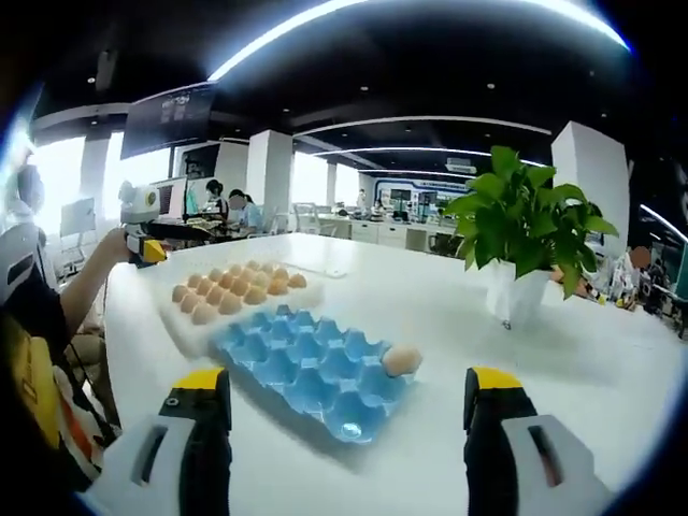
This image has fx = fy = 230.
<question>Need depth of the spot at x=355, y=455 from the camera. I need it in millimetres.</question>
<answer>146 mm.</answer>
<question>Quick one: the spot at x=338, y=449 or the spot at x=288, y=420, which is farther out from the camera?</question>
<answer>The spot at x=288, y=420.</answer>
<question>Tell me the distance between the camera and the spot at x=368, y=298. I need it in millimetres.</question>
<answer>495 mm.</answer>
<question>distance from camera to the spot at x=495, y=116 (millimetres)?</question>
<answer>2368 mm.</answer>
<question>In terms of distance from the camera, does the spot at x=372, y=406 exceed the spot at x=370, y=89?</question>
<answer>No.</answer>
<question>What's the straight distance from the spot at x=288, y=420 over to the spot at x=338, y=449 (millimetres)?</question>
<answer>58 mm.</answer>
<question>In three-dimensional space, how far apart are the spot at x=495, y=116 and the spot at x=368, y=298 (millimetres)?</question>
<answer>3737 mm.</answer>
